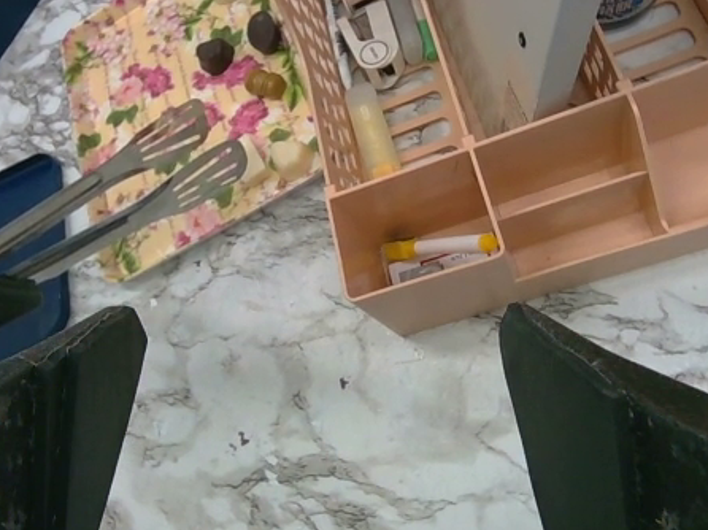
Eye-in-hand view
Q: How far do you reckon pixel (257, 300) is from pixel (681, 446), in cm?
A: 38.7
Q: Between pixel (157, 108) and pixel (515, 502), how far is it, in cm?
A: 41.6
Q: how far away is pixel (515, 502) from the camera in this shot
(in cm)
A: 34.6
